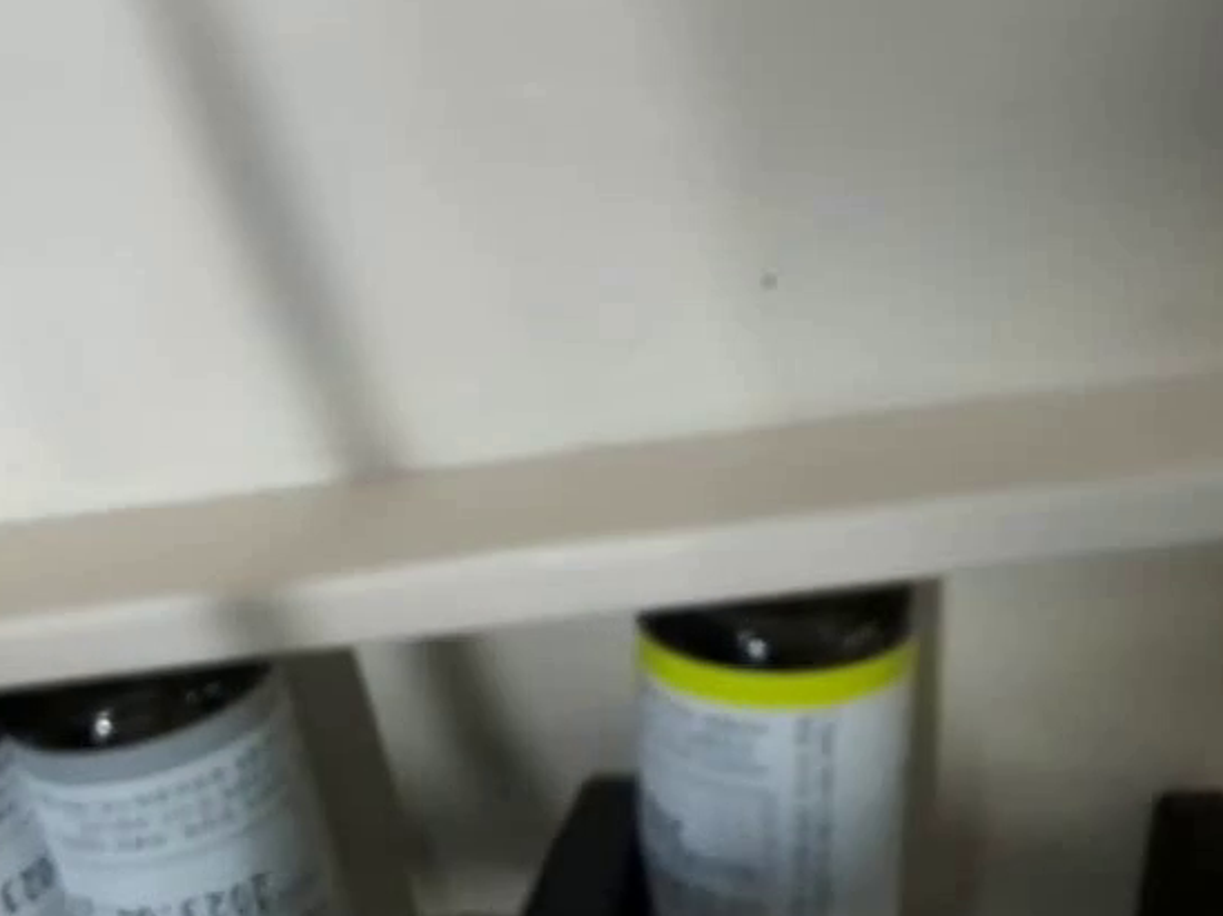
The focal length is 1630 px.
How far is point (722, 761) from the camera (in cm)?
12.9
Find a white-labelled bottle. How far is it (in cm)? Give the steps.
Position in the image: (776, 856)
Edge pixels: (650, 896), (900, 893)
Span in pixels = sqrt((900 - 650)**2 + (896 - 893)**2) = 250 px
Real span ~ 2.1 cm
Depth = focal length * real span / span in pixels = 1630 * 2.1 / 250 = 13.7 cm
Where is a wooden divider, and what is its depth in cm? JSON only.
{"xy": [600, 509], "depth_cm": 12.6}
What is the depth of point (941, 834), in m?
0.165
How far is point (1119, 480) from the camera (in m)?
0.118
